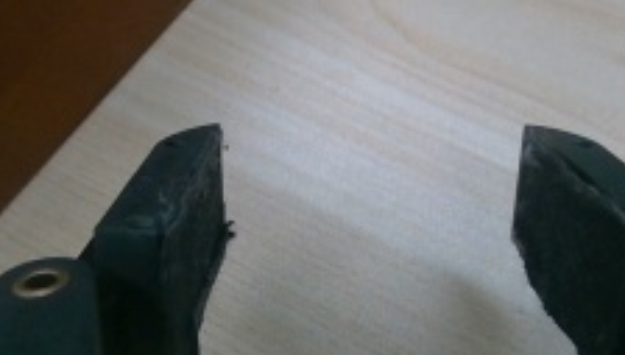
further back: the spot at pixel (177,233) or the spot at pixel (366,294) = The spot at pixel (366,294)
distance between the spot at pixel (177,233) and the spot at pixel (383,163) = 6.8 cm
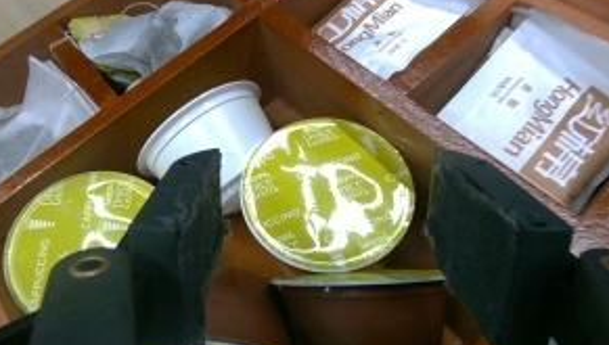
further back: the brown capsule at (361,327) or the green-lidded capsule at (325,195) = The green-lidded capsule
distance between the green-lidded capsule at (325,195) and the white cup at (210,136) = 4.2 cm
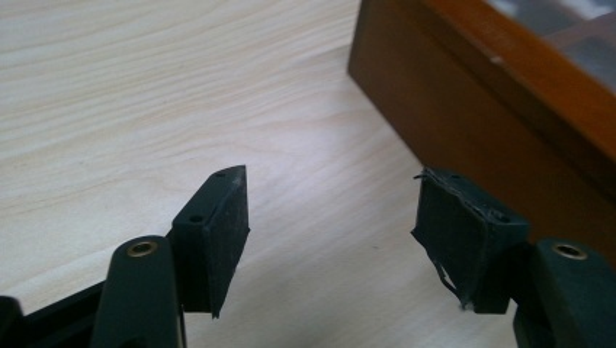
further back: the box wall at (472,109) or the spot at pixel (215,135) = The spot at pixel (215,135)
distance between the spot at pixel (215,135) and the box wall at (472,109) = 10.9 cm
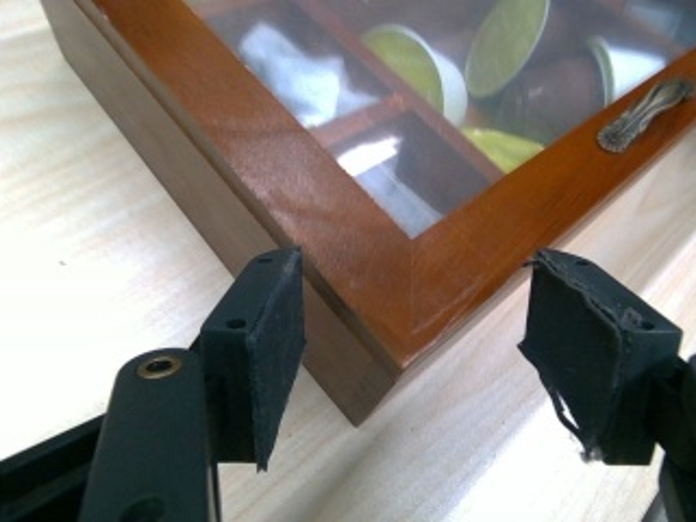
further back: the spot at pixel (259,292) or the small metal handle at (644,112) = The small metal handle at (644,112)
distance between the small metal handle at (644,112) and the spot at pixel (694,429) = 12.0 cm
